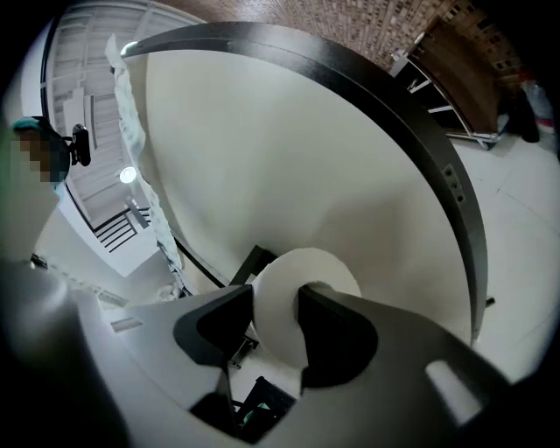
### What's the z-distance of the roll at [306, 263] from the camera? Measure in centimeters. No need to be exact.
10 centimeters

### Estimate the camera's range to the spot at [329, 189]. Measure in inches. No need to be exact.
4 inches

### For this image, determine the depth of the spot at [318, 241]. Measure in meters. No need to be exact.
0.16 meters

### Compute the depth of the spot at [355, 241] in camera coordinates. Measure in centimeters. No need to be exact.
13 centimeters

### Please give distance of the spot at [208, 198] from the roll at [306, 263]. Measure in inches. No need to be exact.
8 inches

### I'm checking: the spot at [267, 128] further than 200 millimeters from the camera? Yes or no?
No

